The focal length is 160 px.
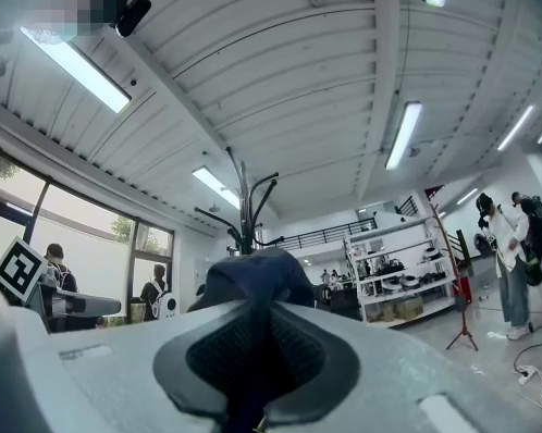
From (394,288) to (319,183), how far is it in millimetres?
2370

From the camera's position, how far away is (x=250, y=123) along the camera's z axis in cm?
170.3

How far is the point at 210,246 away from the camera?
4002 mm

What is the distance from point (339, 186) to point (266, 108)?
217.9 cm

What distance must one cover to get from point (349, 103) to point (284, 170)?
1312mm

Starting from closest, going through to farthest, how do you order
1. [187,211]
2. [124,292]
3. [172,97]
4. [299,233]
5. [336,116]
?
[172,97]
[336,116]
[124,292]
[187,211]
[299,233]

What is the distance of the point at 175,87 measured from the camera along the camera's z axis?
3.674ft

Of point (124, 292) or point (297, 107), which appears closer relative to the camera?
point (297, 107)

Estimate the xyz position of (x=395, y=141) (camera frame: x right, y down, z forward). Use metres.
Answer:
(1.530, -0.920, 1.659)

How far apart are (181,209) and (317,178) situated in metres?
2.760

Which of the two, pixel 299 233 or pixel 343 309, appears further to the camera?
pixel 299 233

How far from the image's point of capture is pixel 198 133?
1.513 metres

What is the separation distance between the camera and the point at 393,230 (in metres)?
2.839

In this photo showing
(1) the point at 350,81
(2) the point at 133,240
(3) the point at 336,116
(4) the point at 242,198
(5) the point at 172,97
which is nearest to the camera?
(4) the point at 242,198

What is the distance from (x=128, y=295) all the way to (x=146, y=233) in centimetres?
119.0

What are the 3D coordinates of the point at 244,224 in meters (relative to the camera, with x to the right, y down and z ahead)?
(-0.099, 0.031, 0.605)

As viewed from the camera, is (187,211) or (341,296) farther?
(187,211)

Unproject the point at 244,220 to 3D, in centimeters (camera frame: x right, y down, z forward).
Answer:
(-10.1, 1.5, 61.6)

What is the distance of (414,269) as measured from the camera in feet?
8.038

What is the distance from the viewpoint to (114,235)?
2.140m

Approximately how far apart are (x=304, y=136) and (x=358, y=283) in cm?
238.3

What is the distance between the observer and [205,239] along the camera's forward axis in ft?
12.735

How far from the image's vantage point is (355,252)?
272.3cm
